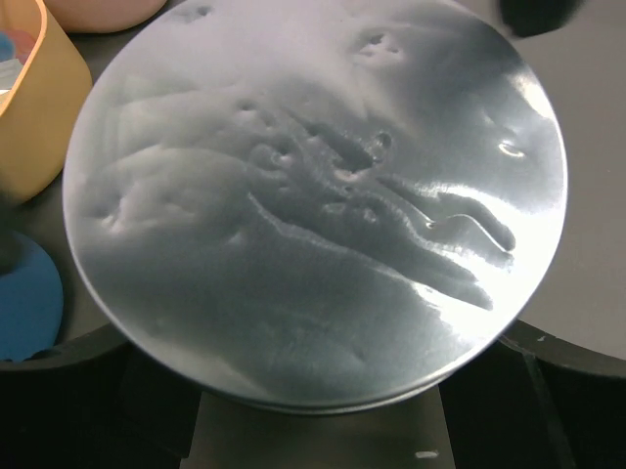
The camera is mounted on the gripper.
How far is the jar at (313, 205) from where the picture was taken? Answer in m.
0.063 metres.

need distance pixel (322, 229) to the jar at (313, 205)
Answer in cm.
0.4 centimetres.

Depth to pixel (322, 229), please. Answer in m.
0.062 metres.

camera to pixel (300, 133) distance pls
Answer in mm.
66 millimetres.

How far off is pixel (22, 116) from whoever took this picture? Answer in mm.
145 millimetres.

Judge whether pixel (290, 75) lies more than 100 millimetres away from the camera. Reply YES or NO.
NO.

